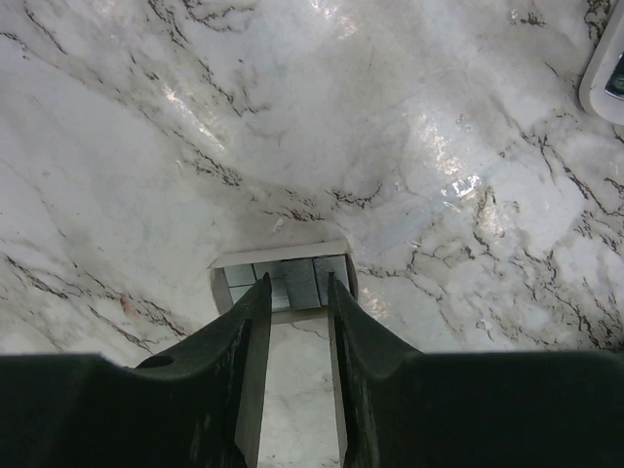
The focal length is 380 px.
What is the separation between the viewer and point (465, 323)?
0.171m

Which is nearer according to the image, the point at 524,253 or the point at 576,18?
the point at 576,18

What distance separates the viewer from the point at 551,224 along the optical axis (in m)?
0.151

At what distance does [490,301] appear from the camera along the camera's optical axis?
6.55 inches

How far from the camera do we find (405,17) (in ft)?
0.412

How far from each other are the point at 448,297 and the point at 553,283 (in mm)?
44

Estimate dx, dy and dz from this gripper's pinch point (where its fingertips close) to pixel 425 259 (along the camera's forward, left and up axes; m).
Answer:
(0.011, -0.052, 0.010)

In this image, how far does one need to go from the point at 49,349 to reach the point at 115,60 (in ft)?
0.471

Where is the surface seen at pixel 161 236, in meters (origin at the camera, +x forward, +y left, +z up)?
(0.161, 0.065, 0.000)

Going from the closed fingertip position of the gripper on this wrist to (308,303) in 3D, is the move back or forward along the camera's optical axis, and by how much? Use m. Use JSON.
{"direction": "forward", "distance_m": 0.018}

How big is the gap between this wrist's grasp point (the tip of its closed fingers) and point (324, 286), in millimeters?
18

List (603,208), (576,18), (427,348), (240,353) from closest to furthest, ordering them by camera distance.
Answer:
(240,353)
(576,18)
(603,208)
(427,348)

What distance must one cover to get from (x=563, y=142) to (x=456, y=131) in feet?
0.130

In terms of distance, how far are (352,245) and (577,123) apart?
0.093 meters

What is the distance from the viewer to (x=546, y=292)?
16.3 cm

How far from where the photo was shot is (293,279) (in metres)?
0.162

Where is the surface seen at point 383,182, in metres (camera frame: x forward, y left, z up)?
(0.148, -0.027, 0.021)

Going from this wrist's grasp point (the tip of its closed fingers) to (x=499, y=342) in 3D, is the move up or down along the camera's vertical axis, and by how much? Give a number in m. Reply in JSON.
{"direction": "down", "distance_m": 0.029}

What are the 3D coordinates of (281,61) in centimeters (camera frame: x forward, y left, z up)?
(13.3, 1.2, 6.1)

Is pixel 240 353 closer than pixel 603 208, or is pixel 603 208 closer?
pixel 240 353

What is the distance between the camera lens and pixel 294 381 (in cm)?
18.9

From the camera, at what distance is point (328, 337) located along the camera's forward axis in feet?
0.583

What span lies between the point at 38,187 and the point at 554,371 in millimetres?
183

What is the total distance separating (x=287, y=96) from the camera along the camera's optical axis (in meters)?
0.137

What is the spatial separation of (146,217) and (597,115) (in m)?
0.171

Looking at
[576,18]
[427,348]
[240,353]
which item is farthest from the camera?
[427,348]

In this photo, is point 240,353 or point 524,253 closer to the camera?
point 240,353
